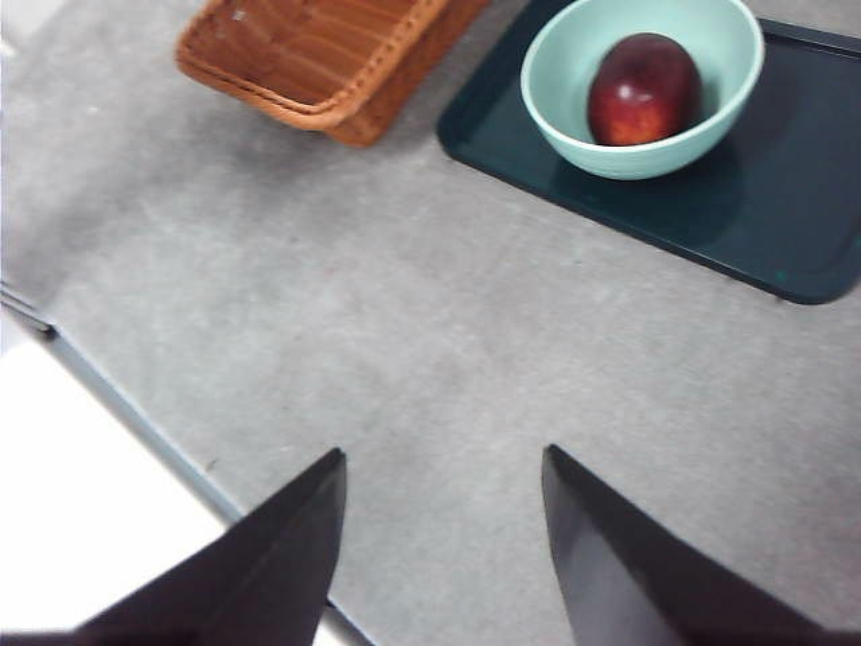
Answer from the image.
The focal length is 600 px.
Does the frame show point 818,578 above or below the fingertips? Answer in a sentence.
Point 818,578 appears below the fingertips in the frame.

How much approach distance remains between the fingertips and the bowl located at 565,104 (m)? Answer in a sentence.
The fingertips would come level with the bowl located at 565,104 after a forward move of 0.283 m.

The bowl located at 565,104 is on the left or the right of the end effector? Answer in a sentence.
The bowl located at 565,104 is positioned to the gripper's right.

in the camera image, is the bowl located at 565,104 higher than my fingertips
Yes.

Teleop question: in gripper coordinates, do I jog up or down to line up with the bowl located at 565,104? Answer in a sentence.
In the end effector's frame, pointing straight at the bowl located at 565,104 requires the gripper to move up.

